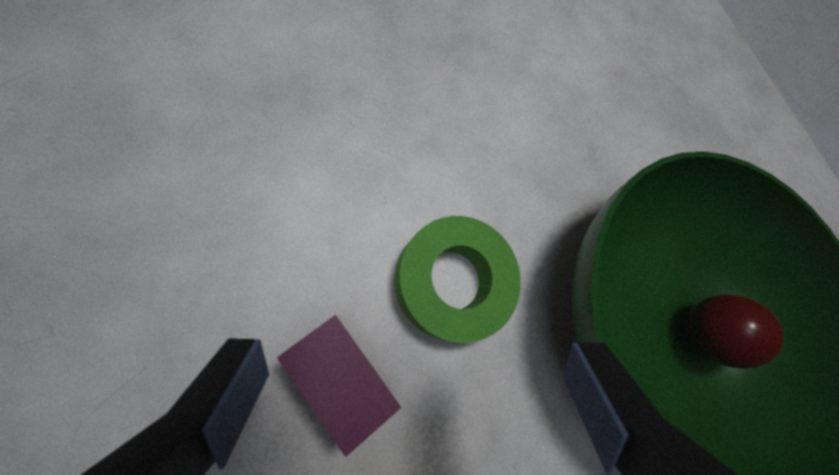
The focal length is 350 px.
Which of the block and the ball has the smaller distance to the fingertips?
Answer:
The block.
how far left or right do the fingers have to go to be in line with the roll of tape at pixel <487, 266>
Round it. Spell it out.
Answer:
Right by four centimetres.
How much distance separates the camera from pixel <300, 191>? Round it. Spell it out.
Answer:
Eighteen centimetres.
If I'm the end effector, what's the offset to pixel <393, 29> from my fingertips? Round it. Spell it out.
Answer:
Left by two centimetres, up by nine centimetres and forward by nineteen centimetres.
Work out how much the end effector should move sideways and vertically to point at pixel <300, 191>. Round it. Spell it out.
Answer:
Left by six centimetres and up by one centimetre.
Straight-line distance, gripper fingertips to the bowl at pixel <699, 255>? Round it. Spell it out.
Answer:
Twenty-two centimetres.
